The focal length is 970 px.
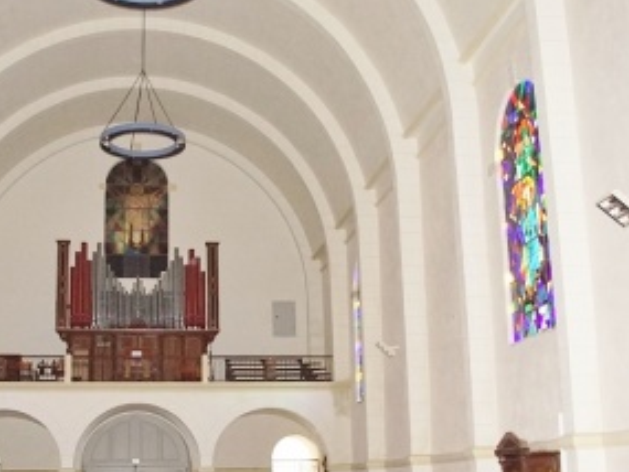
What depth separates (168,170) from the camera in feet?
85.7

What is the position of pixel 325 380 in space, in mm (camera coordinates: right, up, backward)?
(246, -3420, -22824)

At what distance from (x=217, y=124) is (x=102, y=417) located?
7.96m

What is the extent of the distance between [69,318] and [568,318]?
48.4 ft

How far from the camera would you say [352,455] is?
69.6 feet

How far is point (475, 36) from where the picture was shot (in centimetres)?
1391

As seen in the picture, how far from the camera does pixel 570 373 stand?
1047 centimetres

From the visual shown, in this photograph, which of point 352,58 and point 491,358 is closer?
point 491,358

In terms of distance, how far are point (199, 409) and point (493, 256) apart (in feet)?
32.3

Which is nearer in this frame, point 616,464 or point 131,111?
point 616,464

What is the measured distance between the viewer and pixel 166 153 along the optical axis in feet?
60.9

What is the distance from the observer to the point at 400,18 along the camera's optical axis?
1541 cm

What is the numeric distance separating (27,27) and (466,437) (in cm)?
1146

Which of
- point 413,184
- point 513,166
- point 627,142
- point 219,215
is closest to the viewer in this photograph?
point 627,142

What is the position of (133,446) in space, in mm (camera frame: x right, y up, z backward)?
(-4920, -5738, -25725)

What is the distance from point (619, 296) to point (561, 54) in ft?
9.60

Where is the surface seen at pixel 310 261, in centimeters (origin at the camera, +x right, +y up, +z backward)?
(-14, -70, -2629)

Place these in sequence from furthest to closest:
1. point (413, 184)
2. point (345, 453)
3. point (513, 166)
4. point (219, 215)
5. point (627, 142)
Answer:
point (219, 215), point (345, 453), point (413, 184), point (513, 166), point (627, 142)

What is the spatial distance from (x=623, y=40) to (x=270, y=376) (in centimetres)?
1559

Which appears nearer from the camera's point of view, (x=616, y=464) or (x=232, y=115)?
(x=616, y=464)

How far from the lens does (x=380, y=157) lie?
60.4ft

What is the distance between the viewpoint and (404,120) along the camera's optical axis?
16946mm

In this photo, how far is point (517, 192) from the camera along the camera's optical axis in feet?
42.3
